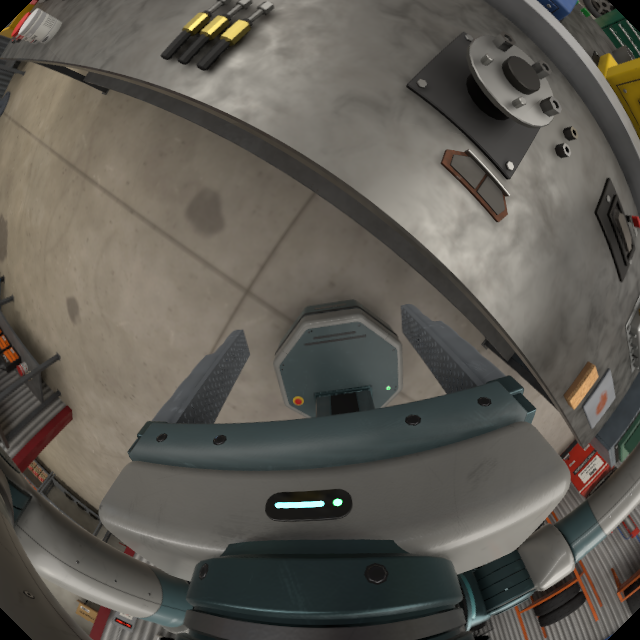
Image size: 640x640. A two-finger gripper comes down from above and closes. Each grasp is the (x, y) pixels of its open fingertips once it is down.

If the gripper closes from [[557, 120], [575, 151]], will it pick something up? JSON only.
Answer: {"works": true}

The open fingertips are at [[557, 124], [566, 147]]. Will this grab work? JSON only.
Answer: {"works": false, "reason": "misses"}

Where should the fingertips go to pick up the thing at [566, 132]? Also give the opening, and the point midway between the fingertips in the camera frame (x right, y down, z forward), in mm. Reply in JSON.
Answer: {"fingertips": [[563, 123], [572, 145]], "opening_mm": 46, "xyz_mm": [454, -339, 224]}

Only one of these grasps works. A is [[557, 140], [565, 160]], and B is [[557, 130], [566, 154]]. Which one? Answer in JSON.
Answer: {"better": "A", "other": "slips"}

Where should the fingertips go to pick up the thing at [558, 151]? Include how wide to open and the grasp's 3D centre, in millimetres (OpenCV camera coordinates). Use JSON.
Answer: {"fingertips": [[555, 139], [564, 163]], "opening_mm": 46, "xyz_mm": [419, -294, 240]}

